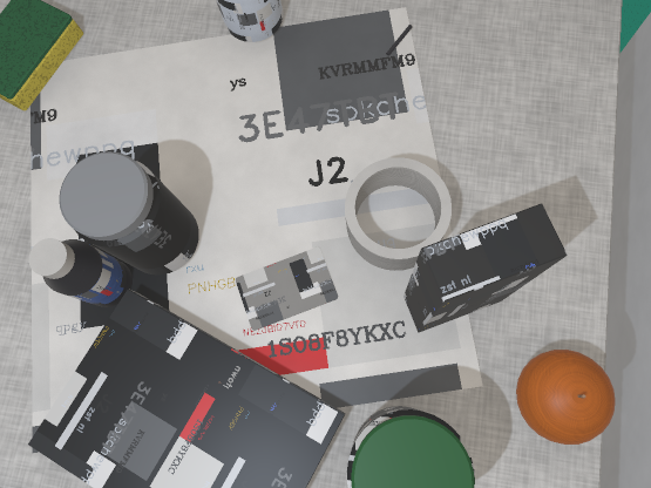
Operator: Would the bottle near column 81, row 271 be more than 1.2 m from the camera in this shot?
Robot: No.
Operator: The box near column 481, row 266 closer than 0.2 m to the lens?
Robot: No.
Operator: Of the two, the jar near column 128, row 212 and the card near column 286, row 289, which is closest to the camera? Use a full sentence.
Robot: Of the jar near column 128, row 212 and the card near column 286, row 289, the one in front from the camera's view is the jar.
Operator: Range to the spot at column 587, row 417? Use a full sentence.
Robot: The spot at column 587, row 417 has a depth from the camera of 0.439 m.
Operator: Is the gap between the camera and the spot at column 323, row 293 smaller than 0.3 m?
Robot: No.
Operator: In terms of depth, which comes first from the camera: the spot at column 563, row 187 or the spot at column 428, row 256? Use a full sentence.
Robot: Between the spot at column 563, row 187 and the spot at column 428, row 256, the lens is nearest to the spot at column 428, row 256.
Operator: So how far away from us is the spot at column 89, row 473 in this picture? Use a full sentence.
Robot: The z-distance from the camera to the spot at column 89, row 473 is 0.491 m.
